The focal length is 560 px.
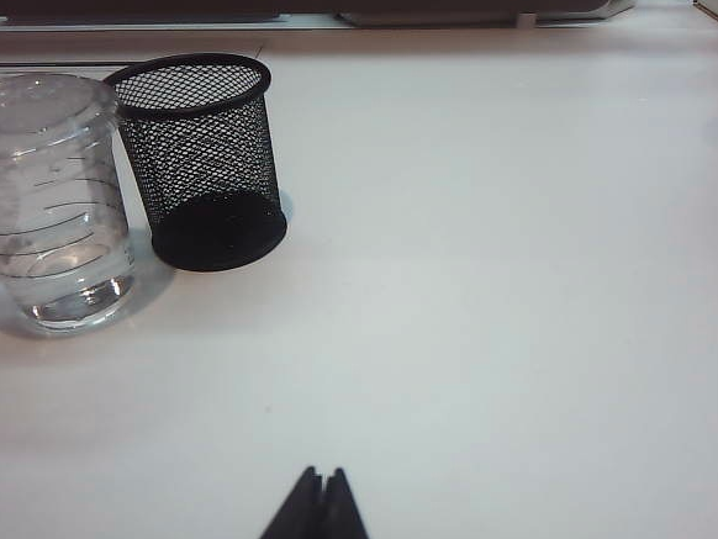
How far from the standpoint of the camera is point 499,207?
1.239ft

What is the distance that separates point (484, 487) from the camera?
0.717ft

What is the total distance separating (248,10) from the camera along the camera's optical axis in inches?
28.10

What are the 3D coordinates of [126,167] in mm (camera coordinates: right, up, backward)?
(-176, 78, -434)

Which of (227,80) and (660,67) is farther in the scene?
(660,67)

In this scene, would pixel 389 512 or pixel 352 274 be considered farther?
pixel 352 274

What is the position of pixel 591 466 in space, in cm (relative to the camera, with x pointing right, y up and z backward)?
(9.4, -8.0, -22.4)

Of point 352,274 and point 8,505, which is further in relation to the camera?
point 352,274

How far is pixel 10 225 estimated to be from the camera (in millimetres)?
250

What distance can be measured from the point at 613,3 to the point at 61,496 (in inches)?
31.80

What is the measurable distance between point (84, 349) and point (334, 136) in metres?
0.267

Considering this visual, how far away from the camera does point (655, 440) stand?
0.232 m

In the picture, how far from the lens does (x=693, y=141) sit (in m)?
0.448

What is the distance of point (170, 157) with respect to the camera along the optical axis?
291 millimetres

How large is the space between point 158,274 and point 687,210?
340 millimetres

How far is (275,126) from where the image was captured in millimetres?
489

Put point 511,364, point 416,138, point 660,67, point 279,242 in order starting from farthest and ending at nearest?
point 660,67 → point 416,138 → point 279,242 → point 511,364

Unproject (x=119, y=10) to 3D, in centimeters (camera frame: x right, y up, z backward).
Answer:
(-30.2, 32.7, -72.5)

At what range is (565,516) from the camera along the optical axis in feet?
0.683

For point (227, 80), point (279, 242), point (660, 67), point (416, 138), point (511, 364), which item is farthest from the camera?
point (660, 67)

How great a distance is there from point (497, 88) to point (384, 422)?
41.2 cm

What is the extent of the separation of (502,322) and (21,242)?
0.758 ft

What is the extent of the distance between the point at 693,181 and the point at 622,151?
0.061m
